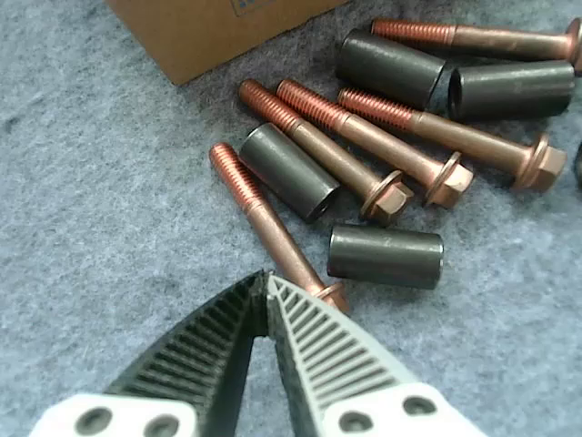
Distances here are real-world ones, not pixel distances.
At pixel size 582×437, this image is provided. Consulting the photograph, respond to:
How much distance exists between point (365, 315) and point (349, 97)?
76mm

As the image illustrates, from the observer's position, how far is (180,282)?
0.487 feet

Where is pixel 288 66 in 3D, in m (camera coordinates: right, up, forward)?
(-0.001, 0.058, 0.158)

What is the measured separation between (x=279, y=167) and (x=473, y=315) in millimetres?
79

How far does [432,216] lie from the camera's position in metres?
0.14

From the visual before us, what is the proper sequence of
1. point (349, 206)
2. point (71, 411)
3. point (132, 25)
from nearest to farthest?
point (71, 411) < point (132, 25) < point (349, 206)

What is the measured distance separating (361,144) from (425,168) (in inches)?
0.90

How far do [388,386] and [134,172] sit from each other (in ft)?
0.40

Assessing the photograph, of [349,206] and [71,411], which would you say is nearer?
[71,411]

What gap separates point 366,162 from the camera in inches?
5.76

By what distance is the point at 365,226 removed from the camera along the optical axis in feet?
0.43

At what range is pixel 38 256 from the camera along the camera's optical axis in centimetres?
15.9

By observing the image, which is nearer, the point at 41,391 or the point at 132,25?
the point at 132,25

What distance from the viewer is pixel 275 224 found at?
0.454 ft

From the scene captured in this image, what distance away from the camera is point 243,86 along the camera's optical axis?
15.4cm

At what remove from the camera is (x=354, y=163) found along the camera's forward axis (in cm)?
13.6

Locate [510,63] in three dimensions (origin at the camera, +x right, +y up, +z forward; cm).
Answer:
(7.7, 5.4, 14.5)

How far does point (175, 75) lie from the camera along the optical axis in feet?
0.51

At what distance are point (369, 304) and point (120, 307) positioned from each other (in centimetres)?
8.9

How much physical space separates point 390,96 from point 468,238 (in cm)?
5.5

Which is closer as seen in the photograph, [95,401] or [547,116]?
[95,401]

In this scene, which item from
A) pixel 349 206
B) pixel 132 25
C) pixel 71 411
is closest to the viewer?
pixel 71 411

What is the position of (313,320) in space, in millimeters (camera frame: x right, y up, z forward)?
(6, -26, 102)
